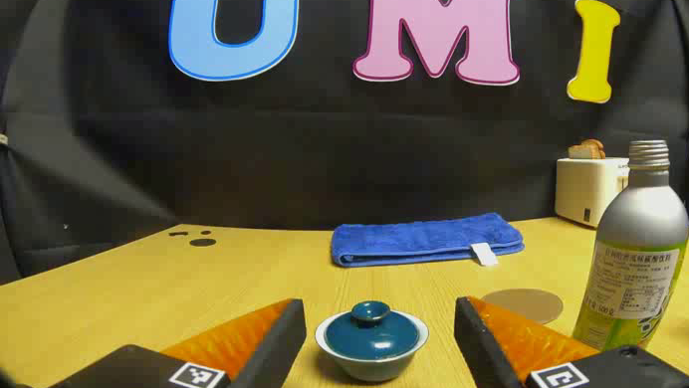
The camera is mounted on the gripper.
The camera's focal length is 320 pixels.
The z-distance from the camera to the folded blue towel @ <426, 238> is 54 centimeters.
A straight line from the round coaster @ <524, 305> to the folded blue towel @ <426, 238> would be 27 centimeters long.
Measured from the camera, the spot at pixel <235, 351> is 10 centimeters away.
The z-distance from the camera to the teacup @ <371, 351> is 18 centimeters.
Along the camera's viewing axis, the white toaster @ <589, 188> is 51 centimeters out.
